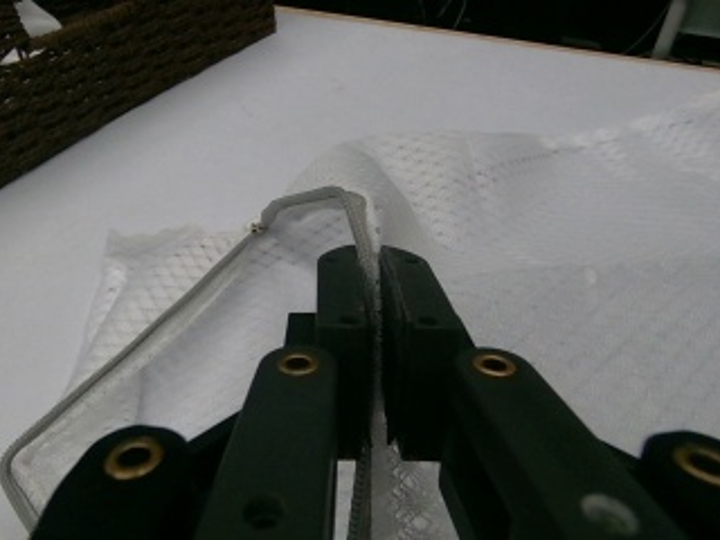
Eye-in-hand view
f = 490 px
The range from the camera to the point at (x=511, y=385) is 0.07 m.
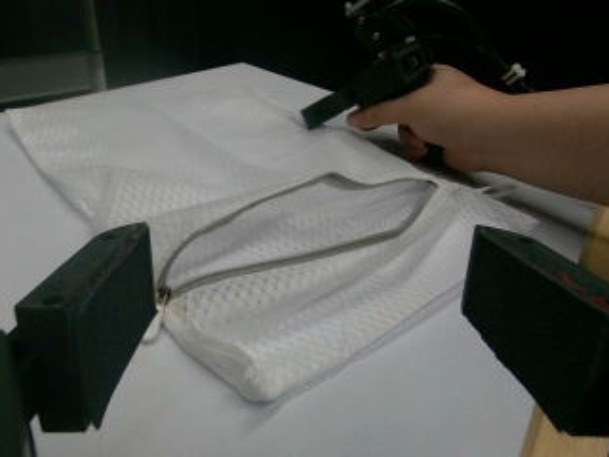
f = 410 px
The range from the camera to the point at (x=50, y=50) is 1.47 m.
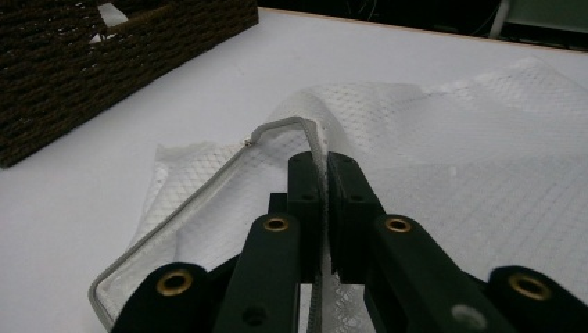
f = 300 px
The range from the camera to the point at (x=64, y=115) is 0.29 m.
